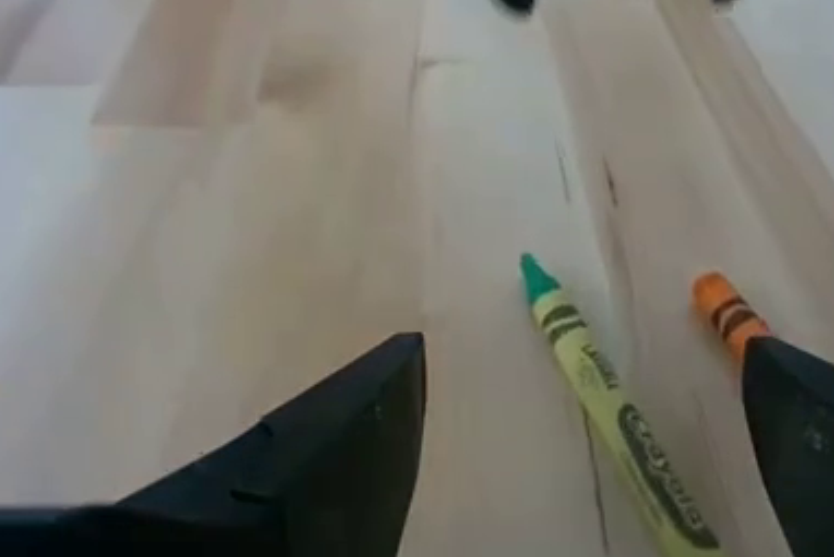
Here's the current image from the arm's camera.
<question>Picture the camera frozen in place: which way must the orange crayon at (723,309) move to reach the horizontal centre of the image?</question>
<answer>Left.</answer>
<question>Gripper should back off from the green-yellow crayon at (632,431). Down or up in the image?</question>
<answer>Up.</answer>
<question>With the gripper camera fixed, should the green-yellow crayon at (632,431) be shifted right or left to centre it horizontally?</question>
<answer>Left.</answer>
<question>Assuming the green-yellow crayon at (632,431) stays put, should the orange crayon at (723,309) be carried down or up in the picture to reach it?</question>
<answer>Down.</answer>
